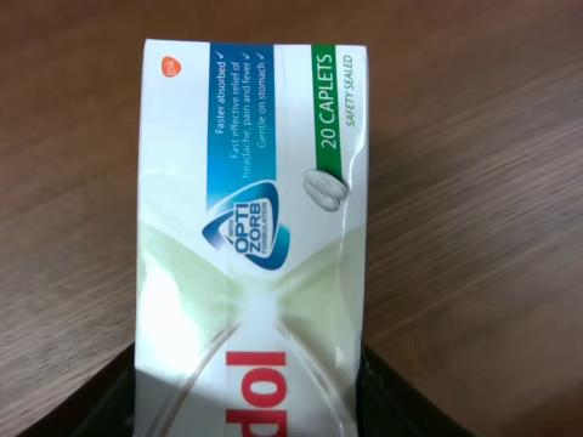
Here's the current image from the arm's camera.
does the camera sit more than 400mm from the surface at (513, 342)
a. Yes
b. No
b. No

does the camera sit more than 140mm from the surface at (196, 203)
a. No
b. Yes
a. No

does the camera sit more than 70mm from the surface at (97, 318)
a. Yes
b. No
a. Yes

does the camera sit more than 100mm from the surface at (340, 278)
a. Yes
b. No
b. No

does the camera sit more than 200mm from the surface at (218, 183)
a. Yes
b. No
b. No

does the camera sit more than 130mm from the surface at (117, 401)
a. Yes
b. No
b. No

